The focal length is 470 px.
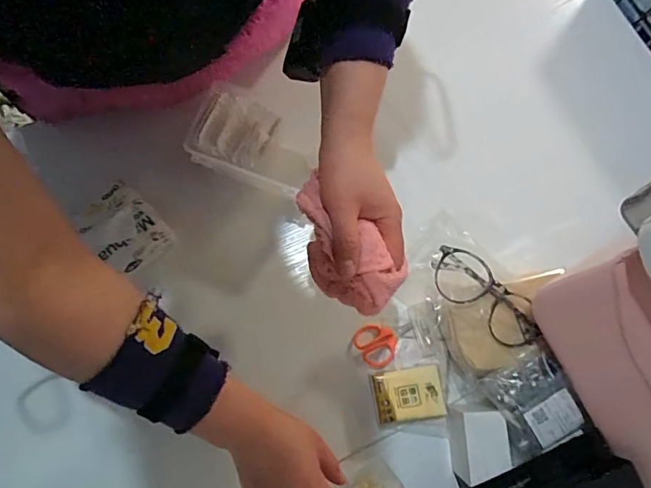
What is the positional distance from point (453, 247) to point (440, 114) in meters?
0.227

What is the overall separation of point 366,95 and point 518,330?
0.291 meters

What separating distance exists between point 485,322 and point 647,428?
0.156m

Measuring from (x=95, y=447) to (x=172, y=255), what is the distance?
230 mm

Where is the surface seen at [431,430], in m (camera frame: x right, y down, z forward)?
(0.121, 0.213, 0.541)

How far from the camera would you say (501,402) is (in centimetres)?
47.7

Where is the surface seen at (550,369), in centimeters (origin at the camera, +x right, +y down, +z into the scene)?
(22.2, 12.4, 47.2)

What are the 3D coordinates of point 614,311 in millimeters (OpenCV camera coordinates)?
(237, 56, 396)

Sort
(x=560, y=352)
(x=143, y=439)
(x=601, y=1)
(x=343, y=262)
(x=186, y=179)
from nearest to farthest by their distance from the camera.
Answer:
(x=343, y=262) → (x=560, y=352) → (x=143, y=439) → (x=186, y=179) → (x=601, y=1)

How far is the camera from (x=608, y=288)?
396 mm

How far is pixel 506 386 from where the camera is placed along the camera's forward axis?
48.4 cm

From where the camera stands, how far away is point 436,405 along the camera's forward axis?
20.08 inches

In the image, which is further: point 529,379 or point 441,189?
point 441,189

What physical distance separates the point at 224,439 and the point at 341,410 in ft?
0.573

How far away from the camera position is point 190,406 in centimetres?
36.8

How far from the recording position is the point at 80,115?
534 millimetres

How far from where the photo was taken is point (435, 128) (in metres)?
0.628

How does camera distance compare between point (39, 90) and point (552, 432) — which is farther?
point (39, 90)

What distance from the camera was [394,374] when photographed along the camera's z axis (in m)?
0.514

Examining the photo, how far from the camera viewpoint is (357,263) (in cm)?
38.4

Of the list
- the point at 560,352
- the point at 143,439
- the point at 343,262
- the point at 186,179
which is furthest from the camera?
the point at 186,179

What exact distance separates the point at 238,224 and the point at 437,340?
277 millimetres

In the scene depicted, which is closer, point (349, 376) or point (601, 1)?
point (349, 376)
